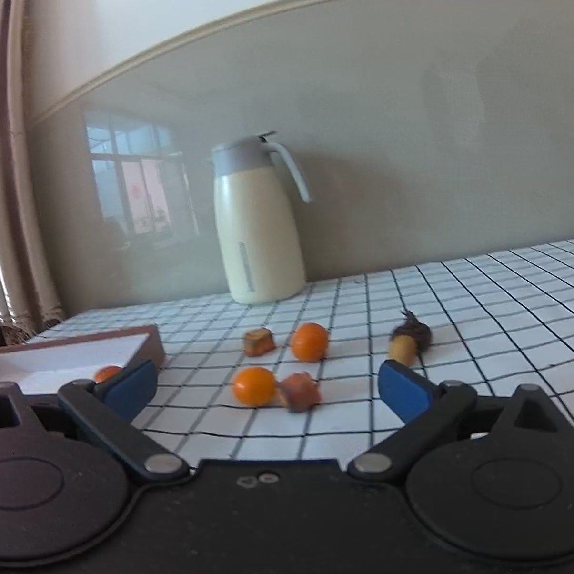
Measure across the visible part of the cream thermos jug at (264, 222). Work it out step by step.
Real size ≈ 26.0 cm
Edges: (249, 136), (279, 299)
Size in the image = √((279 - 249)² + (299 - 136)²) = 166 px
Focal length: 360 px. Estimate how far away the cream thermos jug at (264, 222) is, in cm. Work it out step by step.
Depth = focal length · real size / size in the image = 360 · 26.0 / 166 = 56.4 cm
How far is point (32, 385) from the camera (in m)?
0.376
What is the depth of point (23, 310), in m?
0.717
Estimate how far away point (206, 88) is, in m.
0.623
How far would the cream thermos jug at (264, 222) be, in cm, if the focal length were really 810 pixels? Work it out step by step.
Depth = focal length · real size / size in the image = 810 · 26.0 / 166 = 126.9 cm
